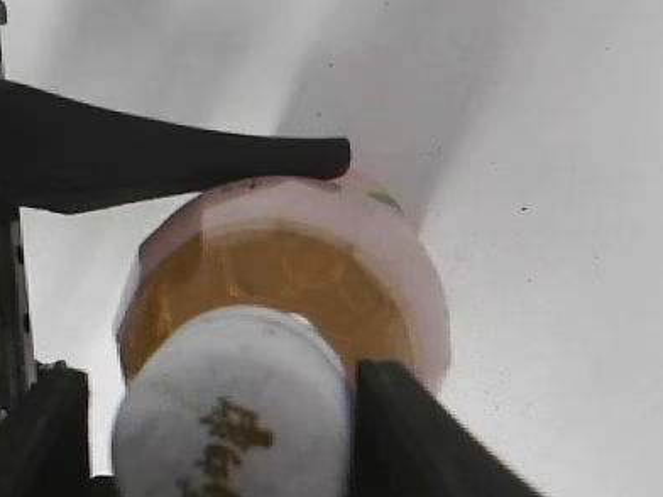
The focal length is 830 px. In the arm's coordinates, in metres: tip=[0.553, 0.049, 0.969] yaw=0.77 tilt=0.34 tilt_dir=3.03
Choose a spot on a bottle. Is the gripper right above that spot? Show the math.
Bottle: pixel (278, 283)
Where the gripper would land: (222, 426)
Gap right in the image ≈ 0.005 m
Gap up in the image ≈ 0.018 m
Image right, in the arm's axes = (cos(yaw), sin(yaw)) = (cos(0.77), sin(0.77)) = (0.718, 0.696)
Image up, in the arm's axes = (-sin(yaw), cos(yaw)) = (-0.696, 0.718)
Move = gap right × image right + gap up × image up = 0.005 × (0.718, 0.696) + 0.018 × (-0.696, 0.718) = (-0.009, 0.016) m
Target = tip + move = (0.553, 0.049) + (-0.009, 0.016) = (0.544, 0.065) m
Length of the move = √((-0.009)² + 0.016²) = 0.018 m
Lined up (within 0.02 m)? 0.018 < 0.02, so yes
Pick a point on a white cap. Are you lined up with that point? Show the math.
White cap: pixel (232, 428)
Where the gripper would land: (222, 426)
Gap right in the image ≈ 0.006 m
Gap up in the image ≈ 0.009 m
Image right, in the arm's axes = (cos(yaw), sin(yaw)) = (cos(0.77), sin(0.77)) = (0.718, 0.696)
Image up, in the arm's axes = (-sin(yaw), cos(yaw)) = (-0.696, 0.718)
Move = gap right × image right + gap up × image up = 0.006 × (0.718, 0.696) + 0.009 × (-0.696, 0.718) = (-0.002, 0.011) m
Target = tip + move = (0.553, 0.049) + (-0.002, 0.011) = (0.551, 0.060) m
Length of the move = √((-0.002)² + 0.011²) = 0.011 m
Lined up (within 0.02 m)? 0.011 < 0.02, so yes
